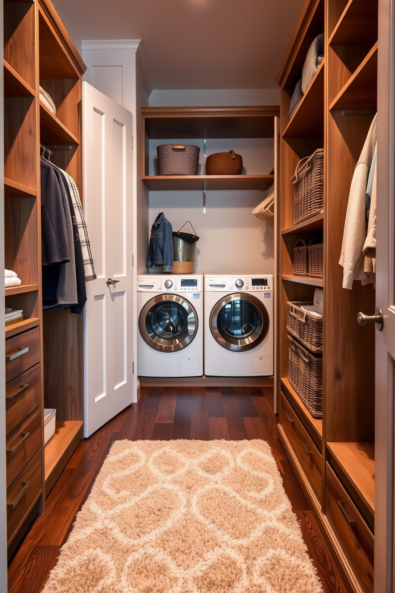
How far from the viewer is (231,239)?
3652 millimetres

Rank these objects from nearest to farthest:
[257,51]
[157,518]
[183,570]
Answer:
[183,570] → [157,518] → [257,51]

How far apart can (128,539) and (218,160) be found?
9.18 feet

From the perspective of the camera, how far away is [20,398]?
1325mm

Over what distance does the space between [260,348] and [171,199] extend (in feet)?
5.49

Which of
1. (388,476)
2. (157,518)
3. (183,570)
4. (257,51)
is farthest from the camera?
(257,51)

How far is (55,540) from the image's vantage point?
1.34m

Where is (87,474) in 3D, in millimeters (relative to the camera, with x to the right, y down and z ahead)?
(-528, 852, 1773)

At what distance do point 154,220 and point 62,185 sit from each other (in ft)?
6.19

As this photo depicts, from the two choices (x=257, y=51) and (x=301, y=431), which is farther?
(x=257, y=51)

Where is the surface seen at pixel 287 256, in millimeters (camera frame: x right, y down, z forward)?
(537, -236, 2205)

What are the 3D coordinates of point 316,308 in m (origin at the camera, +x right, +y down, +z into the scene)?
(0.57, 0.06, 1.77)

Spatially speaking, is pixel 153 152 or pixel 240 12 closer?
pixel 240 12

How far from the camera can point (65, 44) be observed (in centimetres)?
181

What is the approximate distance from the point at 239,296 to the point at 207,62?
1.93m

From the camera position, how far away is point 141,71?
306 centimetres

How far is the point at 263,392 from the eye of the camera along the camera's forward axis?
3.01 m

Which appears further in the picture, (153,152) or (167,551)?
(153,152)

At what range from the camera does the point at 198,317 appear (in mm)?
3035

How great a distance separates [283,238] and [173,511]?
59.9 inches

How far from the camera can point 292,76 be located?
2021 mm

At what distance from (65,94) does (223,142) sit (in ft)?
6.20

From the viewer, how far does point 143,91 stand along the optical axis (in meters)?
3.19
